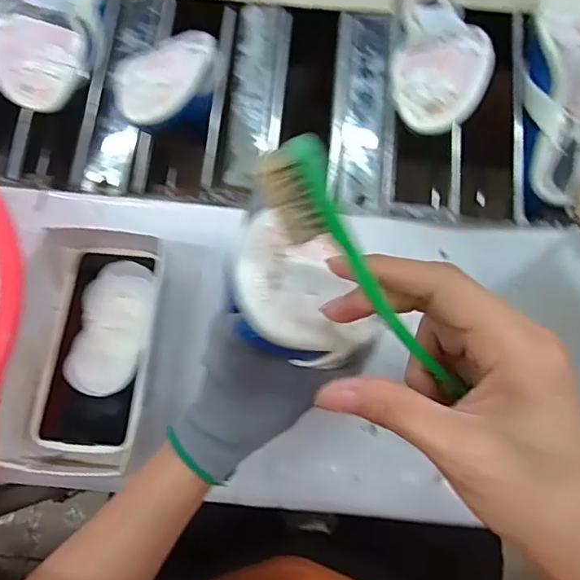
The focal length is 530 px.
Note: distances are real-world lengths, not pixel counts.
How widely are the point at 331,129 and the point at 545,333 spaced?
424 millimetres

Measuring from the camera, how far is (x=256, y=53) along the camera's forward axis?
572mm

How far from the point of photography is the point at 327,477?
1.421ft

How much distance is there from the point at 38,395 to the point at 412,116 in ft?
1.322

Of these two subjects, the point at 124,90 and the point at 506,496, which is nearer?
the point at 506,496

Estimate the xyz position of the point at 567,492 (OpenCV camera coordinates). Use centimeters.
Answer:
(9.7, 7.1, 18.9)

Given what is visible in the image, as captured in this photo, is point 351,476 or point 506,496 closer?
point 506,496

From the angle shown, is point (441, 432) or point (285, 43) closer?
point (441, 432)

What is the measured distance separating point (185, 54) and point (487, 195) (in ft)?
1.669

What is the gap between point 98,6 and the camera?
22.71 inches

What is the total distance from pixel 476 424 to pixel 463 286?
5.0 cm

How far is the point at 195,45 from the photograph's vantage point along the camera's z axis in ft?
1.592

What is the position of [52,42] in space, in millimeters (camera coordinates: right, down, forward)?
(-229, -239, 503)

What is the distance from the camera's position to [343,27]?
0.591 m

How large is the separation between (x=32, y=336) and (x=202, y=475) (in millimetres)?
198

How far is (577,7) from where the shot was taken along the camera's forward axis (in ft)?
1.710

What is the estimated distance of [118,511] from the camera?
32.7 cm

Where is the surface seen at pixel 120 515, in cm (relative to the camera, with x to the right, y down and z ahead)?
(-10.3, 13.7, 32.3)

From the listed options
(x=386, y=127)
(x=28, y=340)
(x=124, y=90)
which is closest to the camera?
(x=28, y=340)

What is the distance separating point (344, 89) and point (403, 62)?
8.2 centimetres

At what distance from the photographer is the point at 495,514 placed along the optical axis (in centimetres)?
19.6

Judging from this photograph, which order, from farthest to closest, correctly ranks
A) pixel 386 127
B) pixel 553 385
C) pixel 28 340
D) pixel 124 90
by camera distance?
pixel 386 127 > pixel 124 90 > pixel 28 340 > pixel 553 385

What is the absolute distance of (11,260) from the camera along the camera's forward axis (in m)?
0.371
